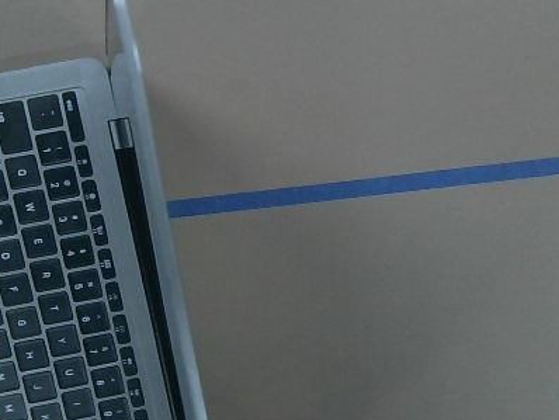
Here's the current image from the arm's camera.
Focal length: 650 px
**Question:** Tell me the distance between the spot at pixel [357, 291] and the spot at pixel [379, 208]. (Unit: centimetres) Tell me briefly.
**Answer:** Around 5.0 centimetres, point to point.

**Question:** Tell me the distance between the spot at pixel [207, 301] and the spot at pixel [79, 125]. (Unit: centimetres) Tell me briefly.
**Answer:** Around 12.1 centimetres, point to point.

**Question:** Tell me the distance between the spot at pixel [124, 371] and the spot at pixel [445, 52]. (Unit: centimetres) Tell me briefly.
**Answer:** Around 24.9 centimetres, point to point.

